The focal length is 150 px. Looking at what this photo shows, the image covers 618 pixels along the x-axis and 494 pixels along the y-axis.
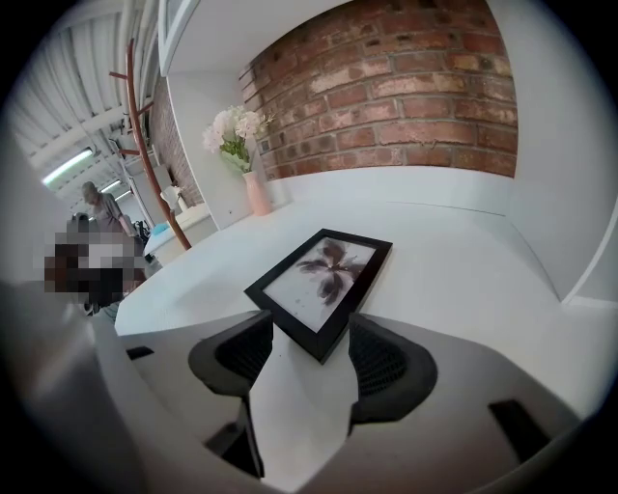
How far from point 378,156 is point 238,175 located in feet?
1.39

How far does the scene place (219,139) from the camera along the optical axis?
24.5cm

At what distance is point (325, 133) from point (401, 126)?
0.21 metres

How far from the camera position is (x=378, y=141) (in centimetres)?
31.7

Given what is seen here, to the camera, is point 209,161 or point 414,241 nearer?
point 414,241

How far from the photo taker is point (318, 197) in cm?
42.9

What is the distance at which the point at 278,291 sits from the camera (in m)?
0.16

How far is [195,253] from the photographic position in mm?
332

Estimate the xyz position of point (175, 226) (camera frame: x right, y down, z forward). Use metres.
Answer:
(-0.463, -0.056, 0.395)

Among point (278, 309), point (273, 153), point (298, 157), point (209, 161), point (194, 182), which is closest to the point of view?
point (278, 309)

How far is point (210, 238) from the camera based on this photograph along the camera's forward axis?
1.260ft

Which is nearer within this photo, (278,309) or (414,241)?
(278,309)

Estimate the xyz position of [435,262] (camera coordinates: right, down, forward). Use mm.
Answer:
(155, 25, 148)

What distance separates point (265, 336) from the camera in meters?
0.08

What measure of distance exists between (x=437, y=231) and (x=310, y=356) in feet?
0.82

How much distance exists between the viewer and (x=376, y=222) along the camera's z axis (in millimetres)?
255

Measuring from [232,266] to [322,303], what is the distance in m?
0.19

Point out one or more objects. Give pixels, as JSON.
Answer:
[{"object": "table", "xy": [464, 260]}]
